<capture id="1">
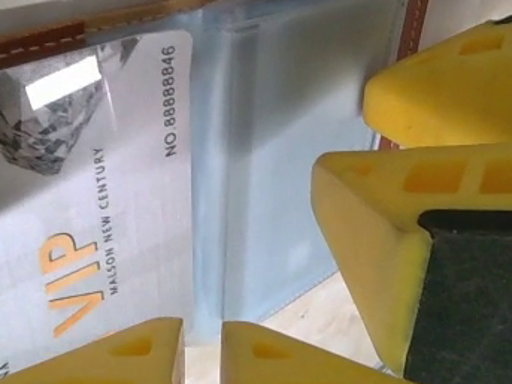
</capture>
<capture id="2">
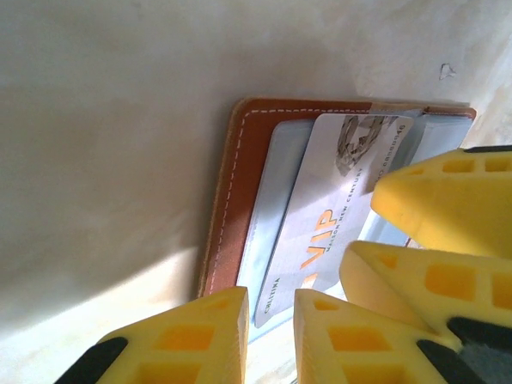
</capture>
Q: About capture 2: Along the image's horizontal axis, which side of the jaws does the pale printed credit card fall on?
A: Right
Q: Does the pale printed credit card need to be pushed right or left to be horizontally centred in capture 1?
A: Right
